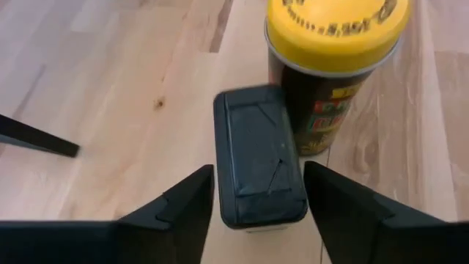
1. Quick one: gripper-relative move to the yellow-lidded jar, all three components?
right 0.023 meters / up 0.050 meters / back 0.013 meters
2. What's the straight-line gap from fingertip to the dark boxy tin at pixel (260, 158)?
0.020 meters
